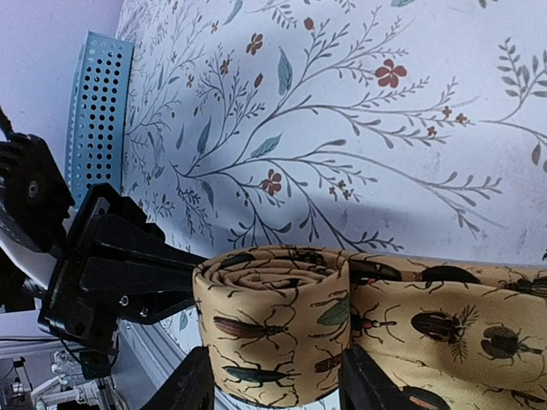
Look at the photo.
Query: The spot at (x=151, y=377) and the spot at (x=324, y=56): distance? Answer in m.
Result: 0.459
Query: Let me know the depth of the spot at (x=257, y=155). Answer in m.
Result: 0.182
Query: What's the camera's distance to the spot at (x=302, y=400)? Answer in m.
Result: 0.103
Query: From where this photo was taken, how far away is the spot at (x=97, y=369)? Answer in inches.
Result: 25.7
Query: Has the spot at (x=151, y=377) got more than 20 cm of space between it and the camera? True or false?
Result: true
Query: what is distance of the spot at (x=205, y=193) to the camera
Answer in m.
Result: 0.229
